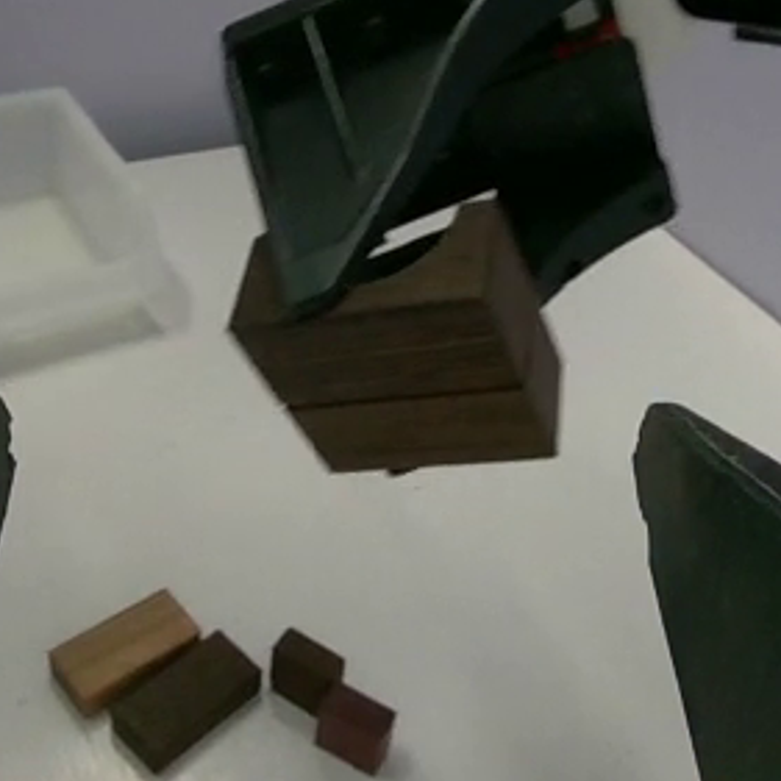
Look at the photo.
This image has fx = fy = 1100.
Someone directly in front of the camera, looking back at it, wants to face the tan block seen at (126, 651). Should they turn right or left?
Right.

If this photo were rotated 90 degrees clockwise, would the white plastic tray seen at (20, 229) end up nearer the bottom or top?
Top.

Which would less easily pass through a narrow gap, the white plastic tray seen at (20, 229) or the tan block seen at (126, 651)?
The white plastic tray.

If each were laid down on its own shelf, which would need the longer shelf, the white plastic tray seen at (20, 229) or the tan block seen at (126, 651)?
The white plastic tray.

